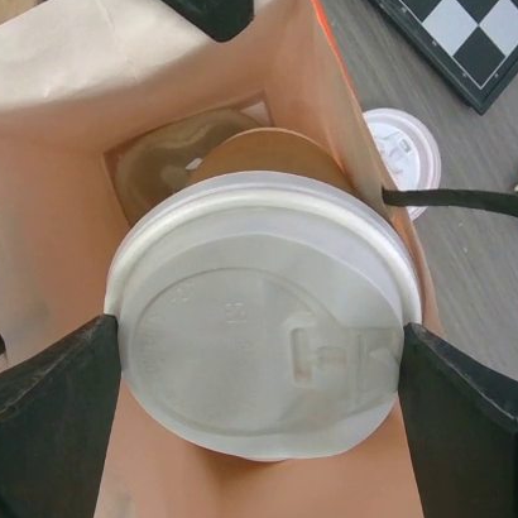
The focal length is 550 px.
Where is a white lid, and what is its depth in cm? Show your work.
Location: (263, 301)
Endpoints: (111, 267), (399, 357)
Size in pixels = √((399 - 111)² + (357 - 267)²) = 302 px
Actual size ≈ 7.5 cm
Depth = focal length · actual size / size in pixels = 550 · 7.5 / 302 = 13.7 cm
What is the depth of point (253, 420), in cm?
15.2
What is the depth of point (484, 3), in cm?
43.5
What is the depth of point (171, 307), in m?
0.135
